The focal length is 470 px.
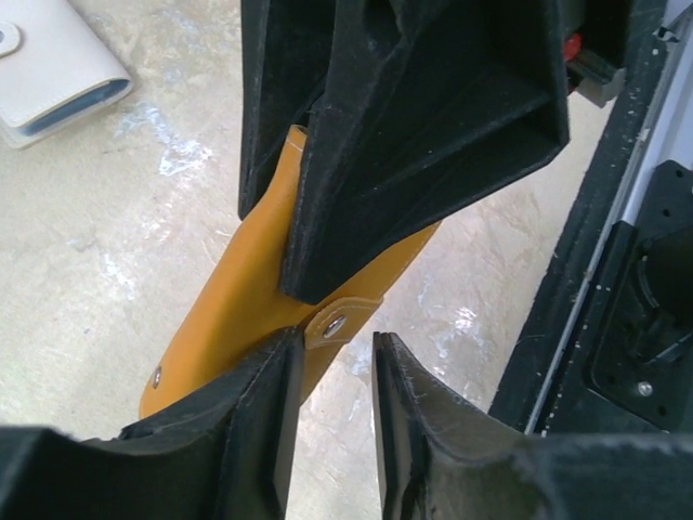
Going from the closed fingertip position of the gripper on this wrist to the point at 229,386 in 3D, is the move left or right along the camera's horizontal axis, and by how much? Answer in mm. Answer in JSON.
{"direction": "left", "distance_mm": 21}

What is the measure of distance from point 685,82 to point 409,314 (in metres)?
0.344

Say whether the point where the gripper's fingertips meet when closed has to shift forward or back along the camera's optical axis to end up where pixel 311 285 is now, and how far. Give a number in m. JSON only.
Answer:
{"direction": "back", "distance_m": 0.027}

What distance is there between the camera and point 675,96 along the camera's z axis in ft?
1.302

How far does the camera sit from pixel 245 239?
11.7cm

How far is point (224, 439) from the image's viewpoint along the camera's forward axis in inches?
2.79

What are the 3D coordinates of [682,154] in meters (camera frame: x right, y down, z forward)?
(0.280, -0.088, 0.378)

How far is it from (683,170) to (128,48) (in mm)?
419

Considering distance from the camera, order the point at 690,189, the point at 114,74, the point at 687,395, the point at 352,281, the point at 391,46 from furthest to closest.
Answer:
1. the point at 690,189
2. the point at 687,395
3. the point at 114,74
4. the point at 352,281
5. the point at 391,46

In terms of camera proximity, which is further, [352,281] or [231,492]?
[352,281]

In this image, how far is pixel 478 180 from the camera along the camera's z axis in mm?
117

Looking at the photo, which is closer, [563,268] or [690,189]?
[563,268]

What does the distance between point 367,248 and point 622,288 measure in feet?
0.897

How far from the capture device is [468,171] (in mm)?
117

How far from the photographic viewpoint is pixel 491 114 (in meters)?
0.098

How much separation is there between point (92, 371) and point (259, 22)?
0.221 m

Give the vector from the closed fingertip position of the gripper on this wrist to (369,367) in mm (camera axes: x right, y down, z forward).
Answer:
(17, 40, 132)

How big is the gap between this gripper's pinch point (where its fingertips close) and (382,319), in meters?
0.146

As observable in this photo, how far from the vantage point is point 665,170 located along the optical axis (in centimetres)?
35.8

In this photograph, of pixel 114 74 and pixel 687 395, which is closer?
pixel 114 74

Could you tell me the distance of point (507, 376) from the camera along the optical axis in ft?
0.974

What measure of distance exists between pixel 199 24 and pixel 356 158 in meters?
0.293

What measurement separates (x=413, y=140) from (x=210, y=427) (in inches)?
2.74

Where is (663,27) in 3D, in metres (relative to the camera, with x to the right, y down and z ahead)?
(0.308, -0.226, 0.442)

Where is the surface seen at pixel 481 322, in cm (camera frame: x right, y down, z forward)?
(8.9, 4.1, 30.3)

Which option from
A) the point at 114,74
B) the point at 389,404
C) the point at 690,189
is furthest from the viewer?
the point at 690,189

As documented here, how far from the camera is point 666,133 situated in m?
0.383
